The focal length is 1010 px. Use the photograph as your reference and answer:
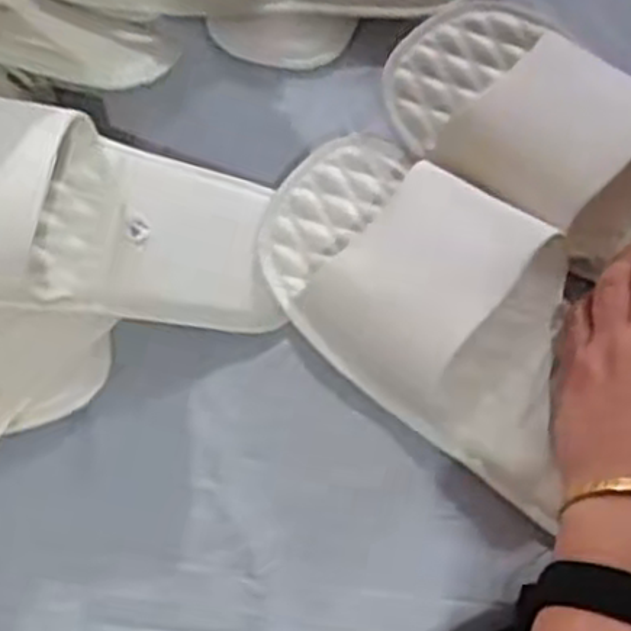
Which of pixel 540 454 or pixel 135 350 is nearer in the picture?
pixel 540 454

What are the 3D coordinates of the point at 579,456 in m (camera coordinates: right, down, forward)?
(0.121, 0.065, 0.450)

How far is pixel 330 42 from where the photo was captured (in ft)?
1.957

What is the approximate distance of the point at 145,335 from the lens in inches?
20.62

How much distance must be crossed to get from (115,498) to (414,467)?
0.146 m

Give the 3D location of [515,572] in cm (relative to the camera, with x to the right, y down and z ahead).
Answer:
(9.5, 12.3, 46.8)

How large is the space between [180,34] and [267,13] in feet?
0.166

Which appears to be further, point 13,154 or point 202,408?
point 202,408

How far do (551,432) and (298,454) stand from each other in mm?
126

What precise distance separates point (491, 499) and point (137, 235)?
0.217 metres

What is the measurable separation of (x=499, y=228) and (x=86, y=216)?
202mm

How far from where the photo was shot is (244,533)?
48.5 cm

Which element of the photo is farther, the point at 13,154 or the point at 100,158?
the point at 100,158

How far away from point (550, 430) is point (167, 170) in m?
0.236

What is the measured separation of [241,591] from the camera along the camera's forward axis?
0.474 meters

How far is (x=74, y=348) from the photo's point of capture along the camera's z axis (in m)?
0.519

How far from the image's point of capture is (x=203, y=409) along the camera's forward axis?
520mm

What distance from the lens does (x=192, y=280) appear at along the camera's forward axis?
0.517 meters

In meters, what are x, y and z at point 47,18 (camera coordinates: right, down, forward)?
(-0.148, -0.165, 0.601)

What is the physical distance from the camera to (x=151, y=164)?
0.535 meters

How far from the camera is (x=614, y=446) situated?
1.433ft
